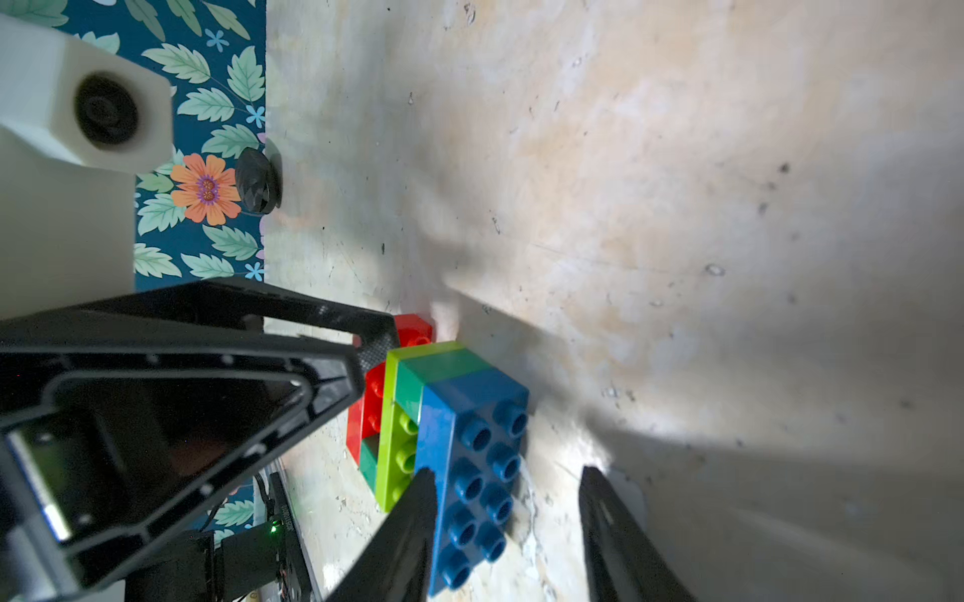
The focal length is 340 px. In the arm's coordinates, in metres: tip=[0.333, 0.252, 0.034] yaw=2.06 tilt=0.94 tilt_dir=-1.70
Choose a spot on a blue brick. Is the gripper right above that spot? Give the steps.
Blue brick: pixel (469, 468)
Spot straight below the gripper: (554, 459)
Gap right in the image ≈ -0.014 m
Gap up in the image ≈ -0.001 m
Image right, in the arm's axes = (cos(yaw), sin(yaw)) = (cos(2.06), sin(2.06)) = (-0.470, 0.883)
Image up, in the arm's axes = (-sin(yaw), cos(yaw)) = (-0.883, -0.470)
Move = gap right · image right + gap up · image up = -0.014 · (-0.470, 0.883) + (-0.001) · (-0.883, -0.470) = (0.007, -0.012) m
Goal = tip + move = (0.333, 0.252) + (0.007, -0.012) = (0.340, 0.240) m
Length of the move = √(0.007² + (-0.012)²) = 0.014 m
Lined up (within 0.02 m)? 0.014 < 0.02, so yes
